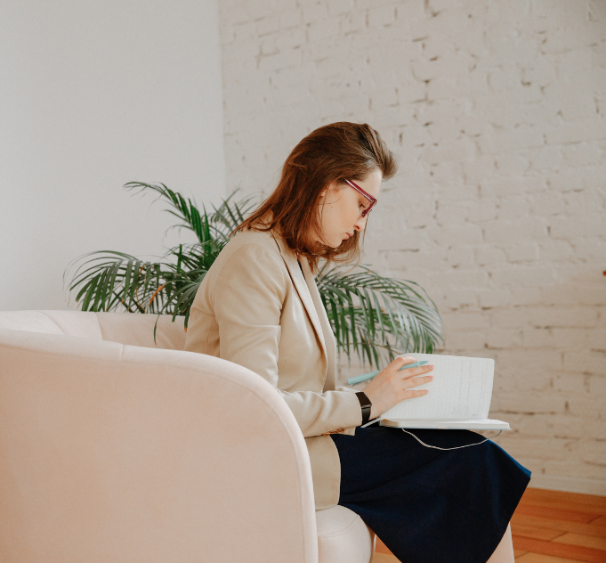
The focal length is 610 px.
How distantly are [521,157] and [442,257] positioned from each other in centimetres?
50

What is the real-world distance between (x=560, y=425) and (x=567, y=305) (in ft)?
1.53

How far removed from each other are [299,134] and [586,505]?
1.96m

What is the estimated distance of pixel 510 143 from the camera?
7.94 feet

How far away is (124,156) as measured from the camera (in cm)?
240

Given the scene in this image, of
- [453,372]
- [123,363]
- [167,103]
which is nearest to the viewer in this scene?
[123,363]

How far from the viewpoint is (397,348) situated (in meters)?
2.65

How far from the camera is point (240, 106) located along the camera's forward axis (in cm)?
306

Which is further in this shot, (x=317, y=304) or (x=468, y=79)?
(x=468, y=79)

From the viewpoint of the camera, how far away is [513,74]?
241cm

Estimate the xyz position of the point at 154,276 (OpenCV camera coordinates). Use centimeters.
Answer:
(-45, -1, 184)

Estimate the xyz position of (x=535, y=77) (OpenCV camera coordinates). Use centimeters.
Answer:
(90, -79, 237)

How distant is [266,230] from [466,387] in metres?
0.48

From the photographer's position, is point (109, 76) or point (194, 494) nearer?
point (194, 494)

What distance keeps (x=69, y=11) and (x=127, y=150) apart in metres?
0.53

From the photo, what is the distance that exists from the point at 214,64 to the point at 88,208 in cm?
123

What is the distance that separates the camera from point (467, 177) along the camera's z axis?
251 centimetres

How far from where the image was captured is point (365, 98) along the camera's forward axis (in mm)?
2718

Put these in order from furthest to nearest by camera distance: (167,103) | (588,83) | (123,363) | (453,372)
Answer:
(167,103)
(588,83)
(453,372)
(123,363)

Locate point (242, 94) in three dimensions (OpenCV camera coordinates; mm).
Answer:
(-303, -934, 3048)

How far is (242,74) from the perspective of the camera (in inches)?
120

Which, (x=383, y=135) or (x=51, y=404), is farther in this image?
(x=383, y=135)

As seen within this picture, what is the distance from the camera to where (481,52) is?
2.47 meters
